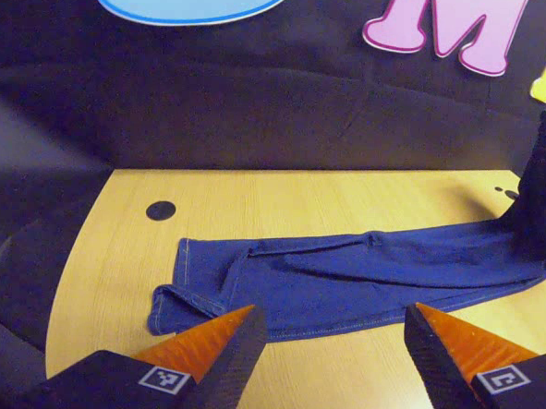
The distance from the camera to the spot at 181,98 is 43.5 centimetres.
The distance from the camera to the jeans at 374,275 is 39.9 centimetres.
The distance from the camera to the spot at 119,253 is 41.4 centimetres.
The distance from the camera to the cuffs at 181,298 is 35.1 centimetres.
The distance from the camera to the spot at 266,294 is 37.5 centimetres.
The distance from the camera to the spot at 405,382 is 25.9 centimetres.
